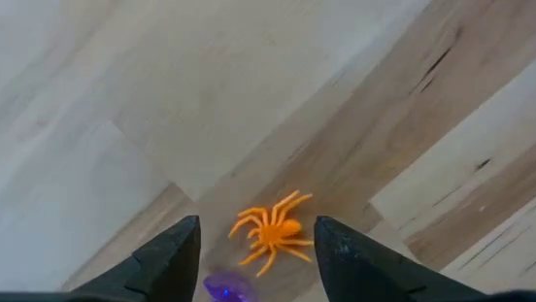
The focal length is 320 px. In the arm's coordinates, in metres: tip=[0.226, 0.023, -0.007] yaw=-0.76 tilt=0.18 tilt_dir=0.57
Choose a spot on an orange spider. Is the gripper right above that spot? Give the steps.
Orange spider: at (274, 230)
Going straight down, the gripper lands at: (259, 227)
Error right in the image ≈ 0.005 m
Error up in the image ≈ -0.001 m
Image right, in the arm's axes = (cos(yaw), sin(yaw)) = (cos(-0.76), sin(-0.76)) = (0.725, -0.689)
Image up, in the arm's axes = (-sin(yaw), cos(yaw)) = (0.689, 0.725)
Move = error right * image right + error up * image up = 0.005 * (0.725, -0.689) + (-0.001) * (0.689, 0.725) = (0.003, -0.004) m
New position = tip + move = (0.226, 0.023) + (0.003, -0.004) = (0.229, 0.019) m
Length of the move = sqrt(0.003^2 + (-0.004)^2) = 0.005 m
Lined up (within 0.02 m)? 0.005 < 0.02, so yes
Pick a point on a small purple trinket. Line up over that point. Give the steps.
Small purple trinket: at (229, 297)
Going straight down, the gripper lands at: (259, 227)
Error right in the image ≈ -0.011 m
Error up in the image ≈ -0.029 m
Image right, in the arm's axes = (cos(yaw), sin(yaw)) = (cos(-0.76), sin(-0.76)) = (0.725, -0.689)
Image up, in the arm's axes = (-sin(yaw), cos(yaw)) = (0.689, 0.725)
Move = error right * image right + error up * image up = -0.011 * (0.725, -0.689) + (-0.029) * (0.689, 0.725) = (-0.028, -0.013) m
New position = tip + move = (0.226, 0.023) + (-0.028, -0.013) = (0.198, 0.010) m
Length of the move = sqrt((-0.028)^2 + (-0.013)^2) = 0.031 m
Lined up before the move (within 0.02 m)? 0.031 >= 0.02, so no
